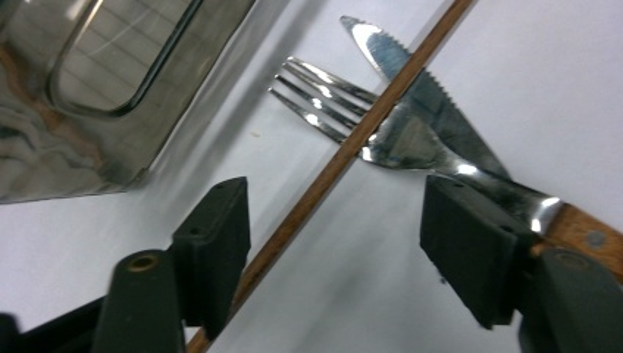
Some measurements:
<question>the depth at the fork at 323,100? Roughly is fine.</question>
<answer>13 centimeters</answer>
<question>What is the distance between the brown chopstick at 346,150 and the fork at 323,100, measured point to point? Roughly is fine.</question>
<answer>2 centimeters</answer>
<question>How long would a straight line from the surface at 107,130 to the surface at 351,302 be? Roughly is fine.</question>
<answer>11 centimeters</answer>
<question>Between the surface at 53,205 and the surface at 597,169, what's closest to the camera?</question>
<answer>the surface at 597,169</answer>
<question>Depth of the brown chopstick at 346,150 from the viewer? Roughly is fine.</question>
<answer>12 centimeters</answer>
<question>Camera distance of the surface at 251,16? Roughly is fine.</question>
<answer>13 centimeters</answer>
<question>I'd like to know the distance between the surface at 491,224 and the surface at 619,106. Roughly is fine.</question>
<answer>9 centimeters</answer>
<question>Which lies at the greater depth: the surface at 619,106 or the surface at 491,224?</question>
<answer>the surface at 619,106</answer>
